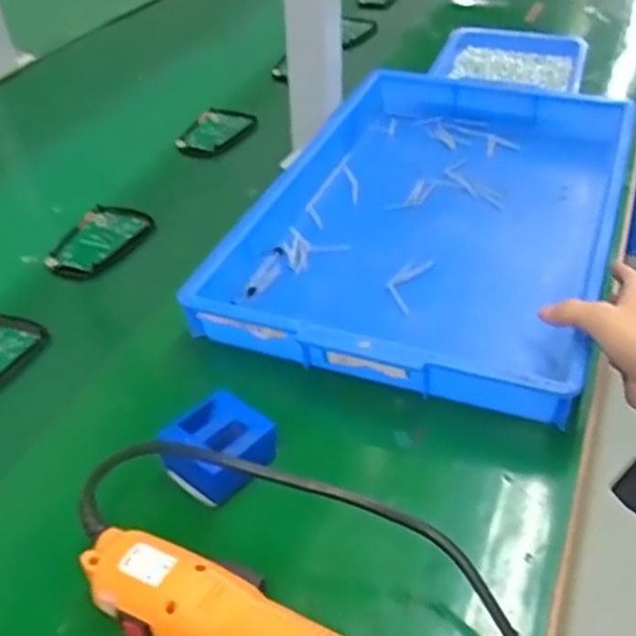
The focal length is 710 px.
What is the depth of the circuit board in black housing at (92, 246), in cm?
62.6
